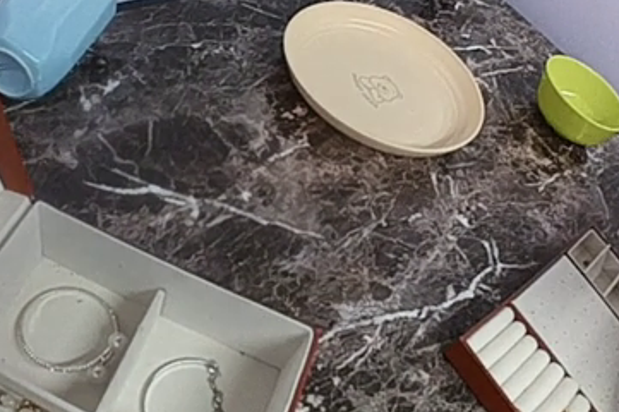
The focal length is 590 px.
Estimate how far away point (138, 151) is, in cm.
42.4
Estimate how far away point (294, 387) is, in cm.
27.6
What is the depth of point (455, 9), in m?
0.698
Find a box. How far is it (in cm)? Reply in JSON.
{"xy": [559, 363], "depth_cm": 36.7}
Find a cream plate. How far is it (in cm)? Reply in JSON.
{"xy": [372, 71], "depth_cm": 55.1}
